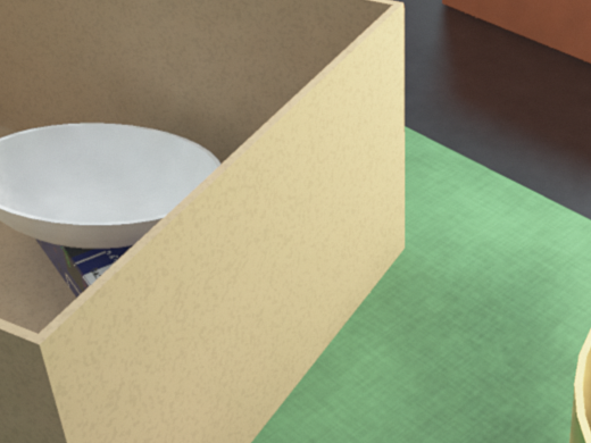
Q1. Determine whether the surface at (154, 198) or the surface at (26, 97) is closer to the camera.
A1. the surface at (154, 198)

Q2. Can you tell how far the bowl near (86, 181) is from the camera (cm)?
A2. 71.6 centimetres

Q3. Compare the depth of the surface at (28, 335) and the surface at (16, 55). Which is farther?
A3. the surface at (16, 55)

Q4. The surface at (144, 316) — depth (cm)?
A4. 46.9 centimetres

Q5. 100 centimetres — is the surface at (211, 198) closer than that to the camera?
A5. yes

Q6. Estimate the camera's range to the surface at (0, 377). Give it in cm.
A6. 44.2 centimetres

